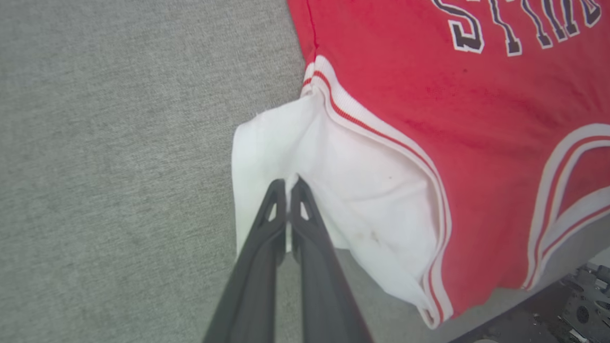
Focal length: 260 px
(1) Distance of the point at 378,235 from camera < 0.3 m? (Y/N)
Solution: Y.
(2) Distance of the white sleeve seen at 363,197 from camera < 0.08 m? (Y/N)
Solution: N.
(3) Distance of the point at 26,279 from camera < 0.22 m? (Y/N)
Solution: Y.
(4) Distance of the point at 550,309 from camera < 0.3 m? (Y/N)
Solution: N.
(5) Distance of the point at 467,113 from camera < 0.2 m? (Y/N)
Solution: Y.
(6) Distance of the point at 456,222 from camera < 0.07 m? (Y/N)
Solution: N.
